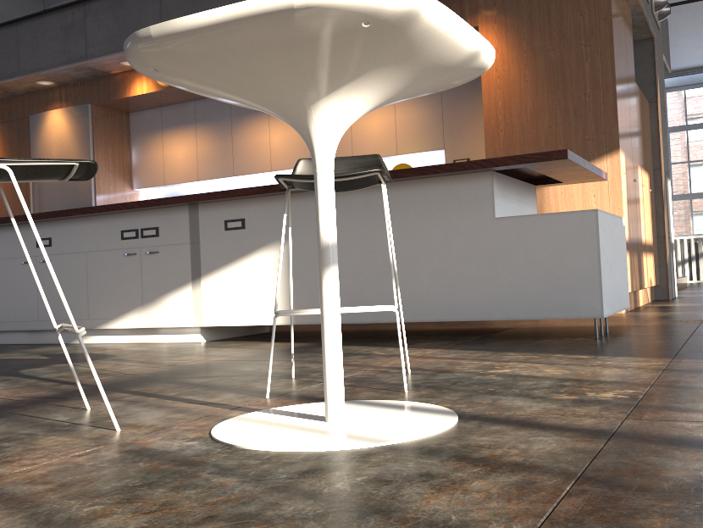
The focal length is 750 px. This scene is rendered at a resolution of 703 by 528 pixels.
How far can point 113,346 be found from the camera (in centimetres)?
510

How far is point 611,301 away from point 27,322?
423 cm

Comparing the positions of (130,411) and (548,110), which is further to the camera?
(548,110)

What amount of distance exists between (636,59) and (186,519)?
772 cm

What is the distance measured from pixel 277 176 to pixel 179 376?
1.12 m

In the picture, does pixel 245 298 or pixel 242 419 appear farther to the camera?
pixel 245 298

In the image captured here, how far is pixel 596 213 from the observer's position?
374 cm

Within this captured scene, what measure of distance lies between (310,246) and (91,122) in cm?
483

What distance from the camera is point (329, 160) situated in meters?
1.91

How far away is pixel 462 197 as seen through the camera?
409 cm

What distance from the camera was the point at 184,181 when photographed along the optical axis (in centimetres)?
845

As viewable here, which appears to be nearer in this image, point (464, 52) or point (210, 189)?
point (464, 52)

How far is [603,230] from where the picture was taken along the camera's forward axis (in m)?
3.85

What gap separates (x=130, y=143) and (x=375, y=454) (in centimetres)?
794

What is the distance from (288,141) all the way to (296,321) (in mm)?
3589

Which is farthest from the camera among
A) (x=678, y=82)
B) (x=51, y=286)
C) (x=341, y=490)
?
(x=678, y=82)

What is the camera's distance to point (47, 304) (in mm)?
2306

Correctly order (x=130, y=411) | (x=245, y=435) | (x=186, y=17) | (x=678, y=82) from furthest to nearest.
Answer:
(x=678, y=82)
(x=130, y=411)
(x=245, y=435)
(x=186, y=17)

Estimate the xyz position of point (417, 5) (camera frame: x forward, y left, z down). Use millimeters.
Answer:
(1537, -137, -532)

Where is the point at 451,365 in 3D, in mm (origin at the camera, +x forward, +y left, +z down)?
(2995, -400, 407)

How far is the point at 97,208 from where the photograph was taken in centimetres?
523

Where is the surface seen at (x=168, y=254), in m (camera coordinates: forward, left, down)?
(5.08, 1.23, -0.06)

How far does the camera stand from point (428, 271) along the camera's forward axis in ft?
13.7
